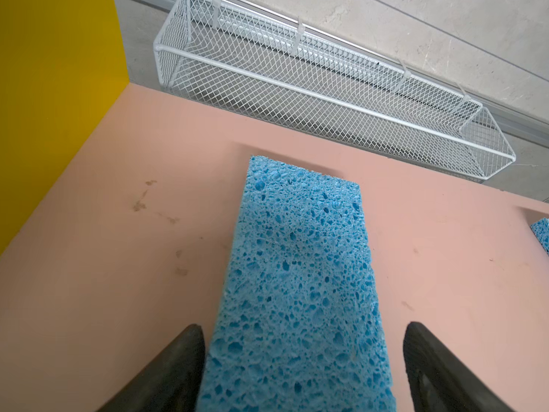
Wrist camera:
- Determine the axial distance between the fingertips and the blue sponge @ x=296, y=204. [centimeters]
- 4.7 cm
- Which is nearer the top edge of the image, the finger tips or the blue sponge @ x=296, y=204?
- the blue sponge @ x=296, y=204
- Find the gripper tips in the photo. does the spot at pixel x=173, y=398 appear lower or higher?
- lower
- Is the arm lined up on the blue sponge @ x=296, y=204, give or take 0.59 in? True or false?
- false
